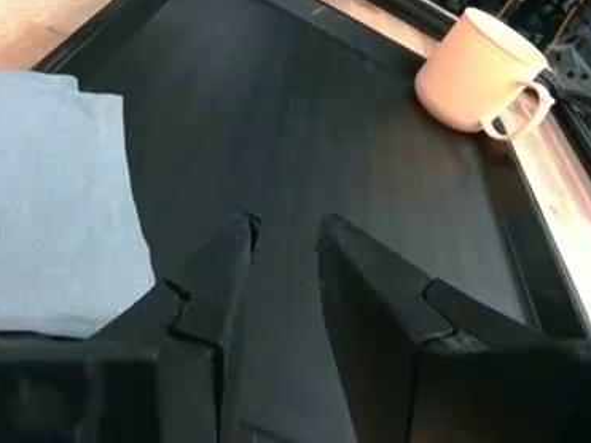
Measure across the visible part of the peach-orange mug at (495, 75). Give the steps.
Physical size ≈ 10.3 cm
Endpoints: (456, 127), (523, 38)
Size in pixels = √((523 - 456)² + (127 - 38)²) = 111 px
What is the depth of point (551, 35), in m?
3.476
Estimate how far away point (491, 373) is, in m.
0.043
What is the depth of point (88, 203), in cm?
22.1
